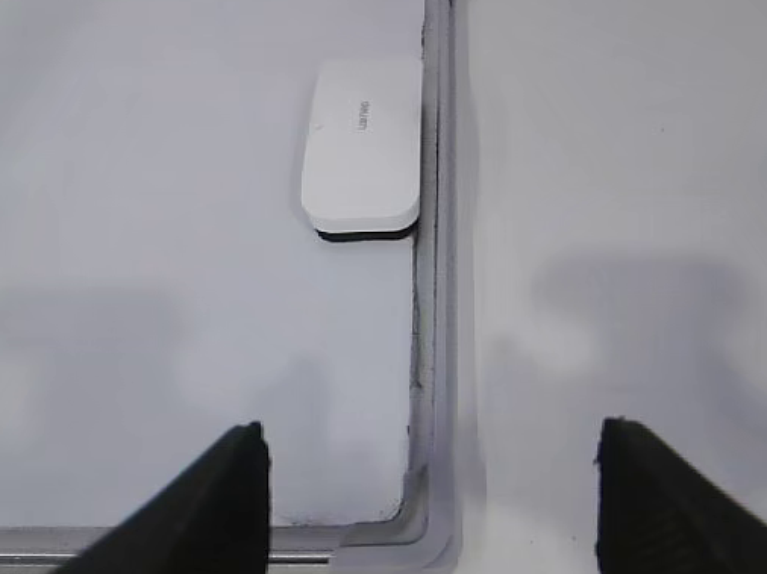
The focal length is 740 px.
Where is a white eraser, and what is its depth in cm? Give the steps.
Location: (361, 170)
Edges: (307, 146), (421, 149)
Size in the image = sqrt((421 - 307)^2 + (149 - 146)^2) = 114 px
Actual size ≈ 6.1 cm
Distance = focal length * actual size / size in the image = 740 * 6.1 / 114 = 39.6 cm
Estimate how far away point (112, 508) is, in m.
0.320
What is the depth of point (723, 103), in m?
0.456
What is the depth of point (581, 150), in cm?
43.9
